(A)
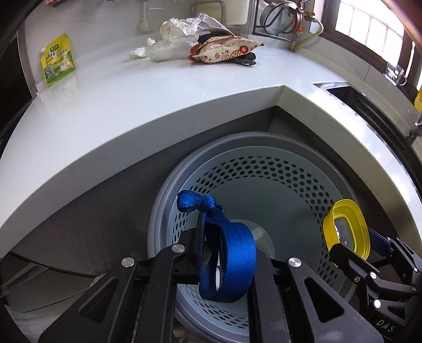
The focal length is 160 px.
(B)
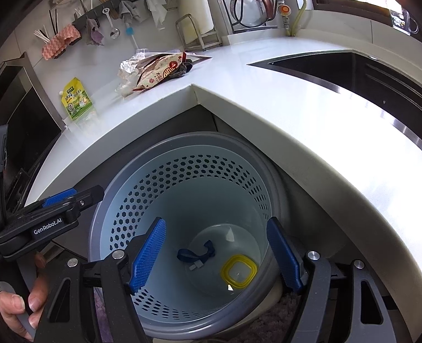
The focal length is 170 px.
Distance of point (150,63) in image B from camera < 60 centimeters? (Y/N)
Y.
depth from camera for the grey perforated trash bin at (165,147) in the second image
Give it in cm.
Around 26.3 centimeters.
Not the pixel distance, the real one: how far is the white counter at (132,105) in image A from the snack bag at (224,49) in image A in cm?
~16.9 centimeters
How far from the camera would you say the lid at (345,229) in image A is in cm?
12.6 centimeters from the camera.
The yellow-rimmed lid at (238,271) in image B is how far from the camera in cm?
About 32.6 centimeters from the camera.
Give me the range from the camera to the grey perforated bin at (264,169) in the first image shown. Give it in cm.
Its depth is about 25.6 centimeters.
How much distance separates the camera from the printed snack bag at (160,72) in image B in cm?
Its depth is about 27.2 centimeters.
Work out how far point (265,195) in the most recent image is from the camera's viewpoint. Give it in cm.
Depth: 17.9 centimeters.
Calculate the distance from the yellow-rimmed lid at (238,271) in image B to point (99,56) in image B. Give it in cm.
Estimated: 92.5 centimeters.
